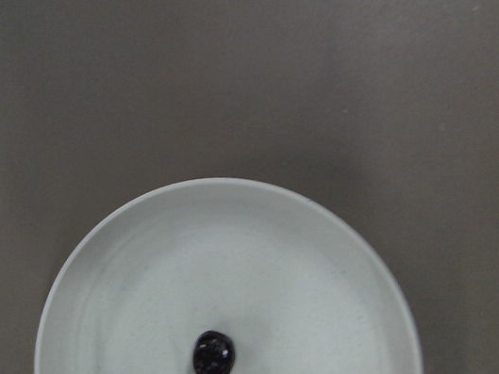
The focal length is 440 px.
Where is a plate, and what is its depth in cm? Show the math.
Location: (241, 258)
Opposite edges: (46, 300), (404, 300)
Apparent size = 404 - 46 = 358 px
Real size ≈ 18.3 cm
Distance = focal length × real size / apparent size = 440 × 18.3 / 358 = 22.5 cm
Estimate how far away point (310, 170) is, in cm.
25.0
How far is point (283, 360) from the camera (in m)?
0.241
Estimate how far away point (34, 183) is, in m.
0.274
